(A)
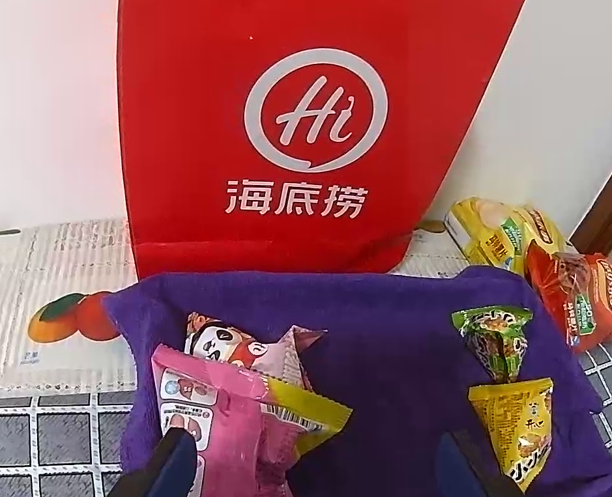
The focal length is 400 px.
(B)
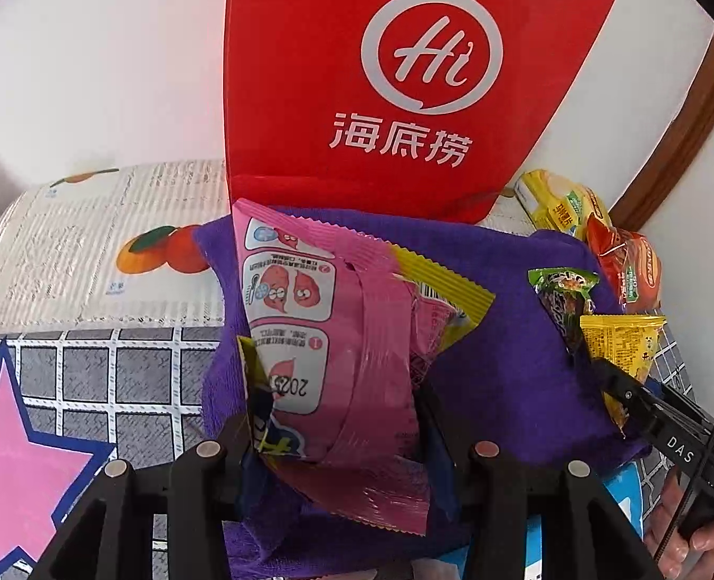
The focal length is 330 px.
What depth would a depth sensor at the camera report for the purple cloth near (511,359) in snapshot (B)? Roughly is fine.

The depth is 22 cm.

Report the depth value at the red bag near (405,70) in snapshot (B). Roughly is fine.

It's roughly 15 cm from the lens.

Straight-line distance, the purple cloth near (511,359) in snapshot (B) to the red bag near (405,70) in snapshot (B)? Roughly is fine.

Around 21 cm, point to point.

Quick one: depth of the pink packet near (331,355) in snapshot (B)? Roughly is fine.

The camera is 8 cm from the pink packet near (331,355) in snapshot (B).

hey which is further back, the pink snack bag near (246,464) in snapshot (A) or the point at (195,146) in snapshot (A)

The more distant is the point at (195,146) in snapshot (A).

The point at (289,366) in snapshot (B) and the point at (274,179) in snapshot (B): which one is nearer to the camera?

That would be the point at (289,366) in snapshot (B).

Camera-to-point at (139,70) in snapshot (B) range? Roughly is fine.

Maybe 18 cm.

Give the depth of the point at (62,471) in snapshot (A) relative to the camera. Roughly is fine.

I'd say 18 cm.

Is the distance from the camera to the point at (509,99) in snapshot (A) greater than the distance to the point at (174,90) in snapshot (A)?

Yes

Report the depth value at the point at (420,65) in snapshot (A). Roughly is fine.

22 cm or so.

